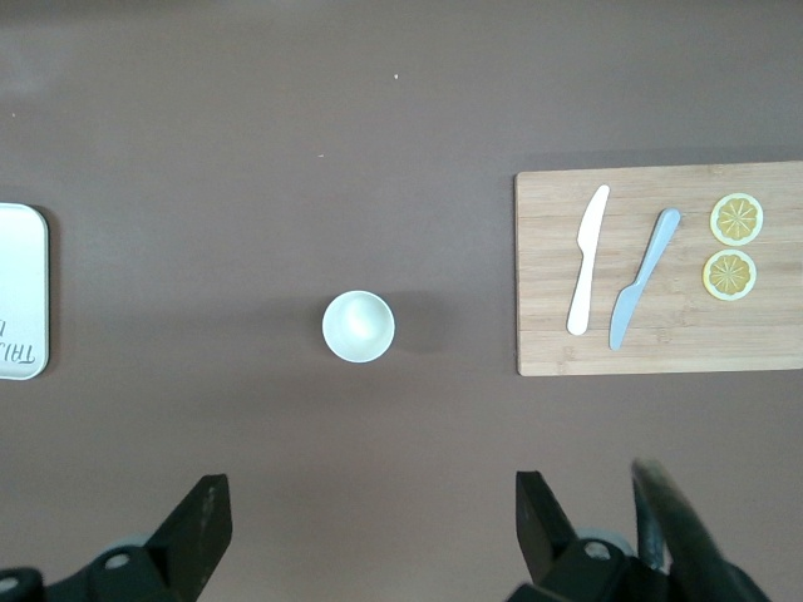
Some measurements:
<question>24 cm forward along the gripper axis — would that still leave it short of the cup at (358, 320)? Reply YES or NO.</question>
<answer>YES</answer>
<question>Relative to the gripper, how far over to the left or right is the cup at (358, 320)?</question>
<answer>4.0 cm to the left</answer>
